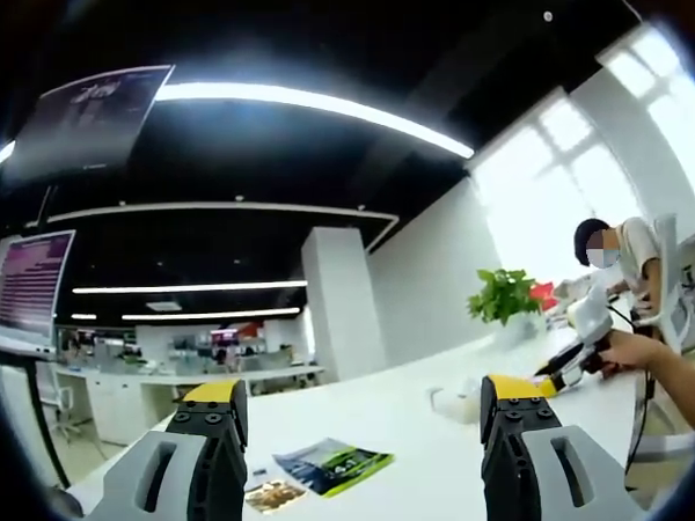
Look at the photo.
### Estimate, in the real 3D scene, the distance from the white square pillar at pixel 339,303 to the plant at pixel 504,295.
about 234 cm

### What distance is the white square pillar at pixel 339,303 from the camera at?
about 307 cm

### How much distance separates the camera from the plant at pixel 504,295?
about 90 cm

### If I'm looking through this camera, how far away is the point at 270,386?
about 290 cm

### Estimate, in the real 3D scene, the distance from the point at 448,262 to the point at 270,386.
about 288 cm

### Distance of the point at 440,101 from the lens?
about 187 cm

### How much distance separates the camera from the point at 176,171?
about 206 cm

